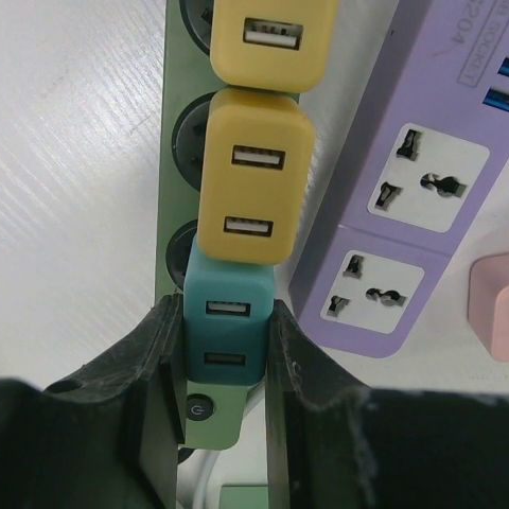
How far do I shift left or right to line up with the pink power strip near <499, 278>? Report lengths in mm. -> 114mm to the right
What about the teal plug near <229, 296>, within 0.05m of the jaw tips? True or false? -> true
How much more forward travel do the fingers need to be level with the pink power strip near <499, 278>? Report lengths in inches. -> 1.0in
